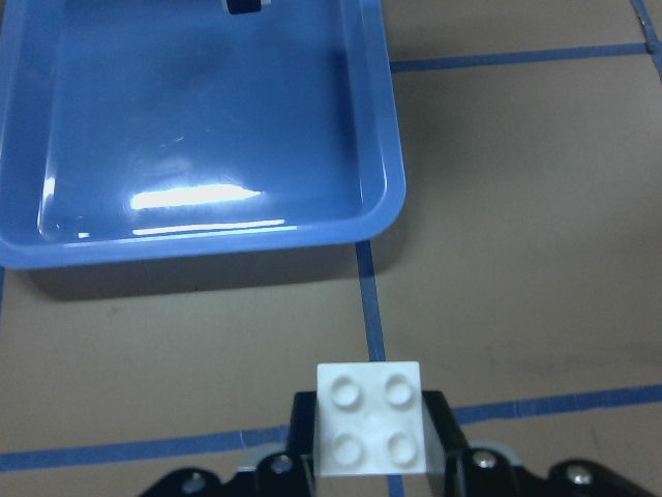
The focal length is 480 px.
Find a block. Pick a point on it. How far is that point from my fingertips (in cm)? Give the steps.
Where the fingertips would meet: at (368, 421), depth ≈ 16.0 cm
Block: at (368, 430), depth ≈ 14.1 cm
Ahead = object depth − fingertip depth = 14.1 − 16.0 = -1.9 cm
Right of the fingertips ≈ -0.1 cm
Down from the fingertips ≈ -0.4 cm
Total distance = √(ahead² + right² + down²) = √((-1.9)² + (-0.1)² + (-0.4)²) = 1.9 cm
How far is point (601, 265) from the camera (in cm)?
30.9
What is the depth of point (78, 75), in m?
0.357
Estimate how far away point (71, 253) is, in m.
0.283
